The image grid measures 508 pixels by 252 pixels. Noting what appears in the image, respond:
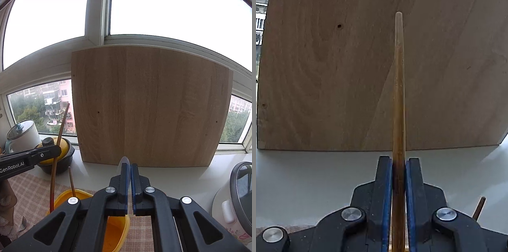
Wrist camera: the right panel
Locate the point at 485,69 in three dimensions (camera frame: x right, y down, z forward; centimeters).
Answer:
(17.9, -9.7, 40.4)

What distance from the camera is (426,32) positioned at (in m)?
0.320

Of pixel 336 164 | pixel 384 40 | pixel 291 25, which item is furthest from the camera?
pixel 336 164

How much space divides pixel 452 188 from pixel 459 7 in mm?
311

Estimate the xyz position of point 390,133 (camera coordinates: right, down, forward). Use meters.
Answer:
(0.014, 0.013, 0.428)

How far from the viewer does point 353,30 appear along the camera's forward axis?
0.286 metres

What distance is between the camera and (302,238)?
0.075m

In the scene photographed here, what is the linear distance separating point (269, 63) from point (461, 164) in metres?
0.404

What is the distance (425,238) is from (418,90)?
0.327 metres

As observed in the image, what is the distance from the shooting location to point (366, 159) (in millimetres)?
426

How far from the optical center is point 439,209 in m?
0.083

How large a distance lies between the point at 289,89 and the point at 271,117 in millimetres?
53

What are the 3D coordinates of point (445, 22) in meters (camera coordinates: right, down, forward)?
(0.087, -0.142, 0.317)

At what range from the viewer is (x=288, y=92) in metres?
0.313

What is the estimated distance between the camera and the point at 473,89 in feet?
1.401

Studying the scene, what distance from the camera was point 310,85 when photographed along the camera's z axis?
31.7 centimetres

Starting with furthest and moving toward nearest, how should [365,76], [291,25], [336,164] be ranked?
[336,164] > [365,76] > [291,25]

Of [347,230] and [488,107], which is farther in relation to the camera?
[488,107]

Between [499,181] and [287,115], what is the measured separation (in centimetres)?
43.9

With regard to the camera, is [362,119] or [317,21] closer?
[317,21]

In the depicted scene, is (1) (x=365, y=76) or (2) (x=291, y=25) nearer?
(2) (x=291, y=25)

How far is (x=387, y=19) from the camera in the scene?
0.953 feet
